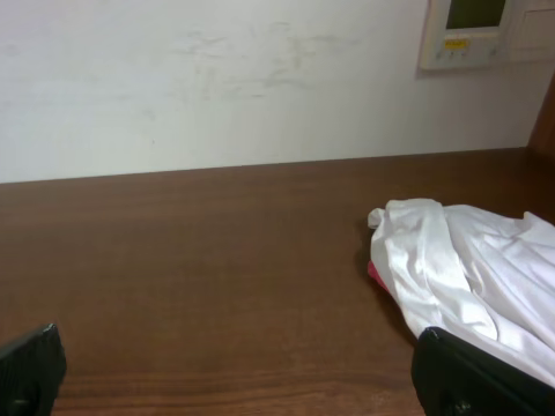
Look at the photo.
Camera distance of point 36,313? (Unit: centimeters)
about 33.0 cm

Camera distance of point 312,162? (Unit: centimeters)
about 63.5 cm

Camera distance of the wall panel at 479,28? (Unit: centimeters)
about 53.6 cm

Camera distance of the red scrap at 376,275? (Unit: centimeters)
about 36.5 cm

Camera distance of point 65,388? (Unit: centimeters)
about 26.5 cm

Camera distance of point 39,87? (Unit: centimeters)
about 50.8 cm

